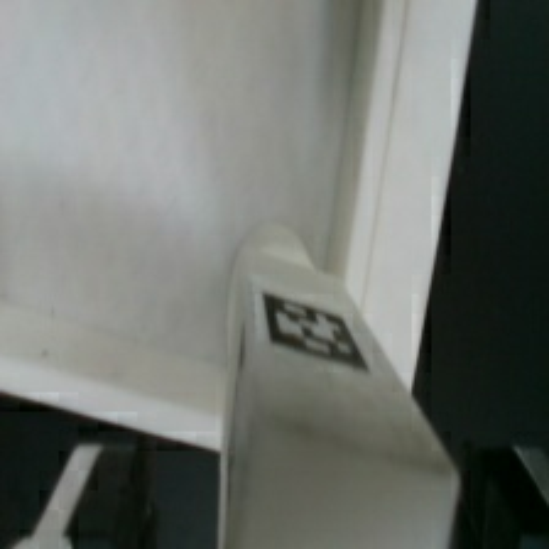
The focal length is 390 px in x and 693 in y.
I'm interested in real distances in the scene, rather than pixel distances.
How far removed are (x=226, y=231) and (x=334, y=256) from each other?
40mm

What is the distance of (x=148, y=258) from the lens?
0.14 m

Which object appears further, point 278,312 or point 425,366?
point 425,366

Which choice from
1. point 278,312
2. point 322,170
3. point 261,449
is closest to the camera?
point 261,449

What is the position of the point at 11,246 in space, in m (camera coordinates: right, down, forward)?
(-0.095, -0.005, 0.137)

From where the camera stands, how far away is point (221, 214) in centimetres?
14.3

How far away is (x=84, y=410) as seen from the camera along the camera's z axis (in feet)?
0.40

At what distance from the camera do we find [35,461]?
0.15 meters

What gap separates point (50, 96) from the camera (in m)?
0.13

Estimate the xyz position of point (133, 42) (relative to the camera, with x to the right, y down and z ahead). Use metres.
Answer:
(-0.049, -0.044, 0.133)

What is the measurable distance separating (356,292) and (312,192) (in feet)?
0.10

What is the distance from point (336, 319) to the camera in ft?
0.31

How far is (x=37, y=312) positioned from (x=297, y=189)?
0.321 ft

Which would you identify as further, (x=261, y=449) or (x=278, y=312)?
(x=278, y=312)

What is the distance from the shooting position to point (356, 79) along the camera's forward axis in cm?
13.6

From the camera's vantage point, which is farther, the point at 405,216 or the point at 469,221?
the point at 469,221

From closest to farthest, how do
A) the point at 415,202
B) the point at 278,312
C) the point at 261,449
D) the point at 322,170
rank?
the point at 261,449 < the point at 278,312 < the point at 415,202 < the point at 322,170

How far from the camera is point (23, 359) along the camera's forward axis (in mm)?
119

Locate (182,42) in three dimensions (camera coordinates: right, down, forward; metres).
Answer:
(-0.033, -0.044, 0.134)

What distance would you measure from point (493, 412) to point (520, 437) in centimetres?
1.6

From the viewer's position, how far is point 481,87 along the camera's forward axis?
0.15 metres

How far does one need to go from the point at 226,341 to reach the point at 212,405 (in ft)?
0.07

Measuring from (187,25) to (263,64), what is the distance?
27 millimetres
